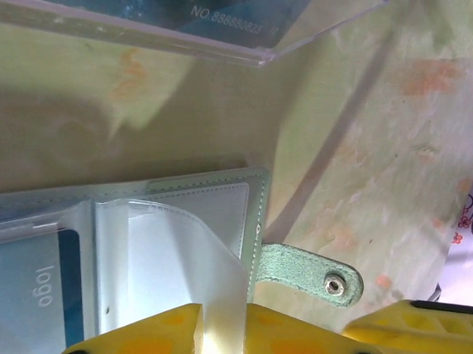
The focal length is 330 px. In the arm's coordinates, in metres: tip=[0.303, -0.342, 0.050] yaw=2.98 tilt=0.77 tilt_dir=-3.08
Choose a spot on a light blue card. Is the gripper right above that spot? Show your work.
Light blue card: at (1, 289)
Going straight down, the gripper lands at: (174, 267)
Offset right in the image ~ -0.049 m
Offset up in the image ~ 0.015 m, after correcting for the viewing angle (in raw pixels, the point is below the landing spot)
Image right, in the arm's axes = (cos(yaw), sin(yaw)) = (cos(2.98), sin(2.98)) = (-0.987, 0.161)
Image up, in the arm's axes = (-sin(yaw), cos(yaw)) = (-0.161, -0.987)
Move = offset right * image right + offset up * image up = -0.049 * (-0.987, 0.161) + 0.015 * (-0.161, -0.987) = (0.046, -0.023) m
New position = tip + move = (0.303, -0.342) + (0.046, -0.023) = (0.349, -0.365) m
Distance to move = sqrt(0.046**2 + (-0.023)**2) = 0.051 m
Lined up (within 0.02 m)? 0.051 >= 0.02, so no
